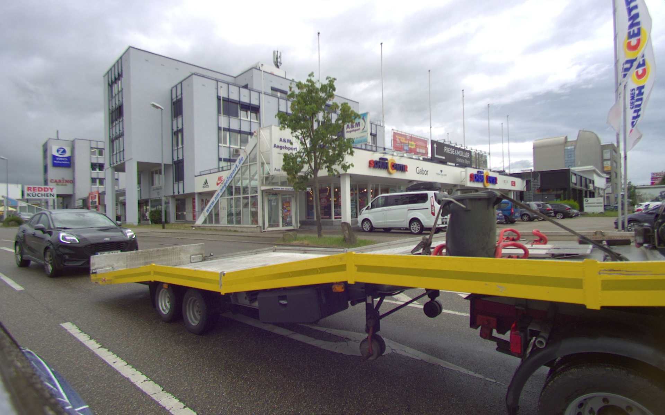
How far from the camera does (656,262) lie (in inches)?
80.1

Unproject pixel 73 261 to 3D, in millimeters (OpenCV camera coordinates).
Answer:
(-5528, 1179, 7530)

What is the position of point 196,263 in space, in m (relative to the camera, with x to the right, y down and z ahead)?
(-2.80, 1.18, 7.41)

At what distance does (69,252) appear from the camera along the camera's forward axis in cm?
747

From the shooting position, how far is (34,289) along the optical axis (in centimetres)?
655

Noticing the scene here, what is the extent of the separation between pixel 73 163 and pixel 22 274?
7875 centimetres

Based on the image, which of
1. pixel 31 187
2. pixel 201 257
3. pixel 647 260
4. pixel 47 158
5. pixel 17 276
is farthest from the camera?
pixel 47 158

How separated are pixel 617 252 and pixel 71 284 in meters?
8.64

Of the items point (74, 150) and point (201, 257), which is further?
point (74, 150)

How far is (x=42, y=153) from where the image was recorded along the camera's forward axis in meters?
75.7

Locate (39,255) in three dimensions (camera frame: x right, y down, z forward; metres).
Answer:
(-6.84, 1.14, 8.21)

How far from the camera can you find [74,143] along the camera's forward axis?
69.8 metres

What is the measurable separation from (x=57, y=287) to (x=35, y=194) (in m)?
58.5

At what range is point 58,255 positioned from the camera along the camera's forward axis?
7.46 metres

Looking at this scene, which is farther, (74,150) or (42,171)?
(42,171)

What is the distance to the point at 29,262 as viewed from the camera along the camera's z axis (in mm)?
9228

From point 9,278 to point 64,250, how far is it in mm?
1558

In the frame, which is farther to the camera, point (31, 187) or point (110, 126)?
point (31, 187)

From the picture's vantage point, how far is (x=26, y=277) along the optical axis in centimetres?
776

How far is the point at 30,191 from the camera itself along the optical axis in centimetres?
5082

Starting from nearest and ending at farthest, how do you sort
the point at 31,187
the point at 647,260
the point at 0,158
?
1. the point at 647,260
2. the point at 0,158
3. the point at 31,187

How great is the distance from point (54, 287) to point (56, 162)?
80.3 meters

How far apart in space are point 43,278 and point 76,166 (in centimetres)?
7702
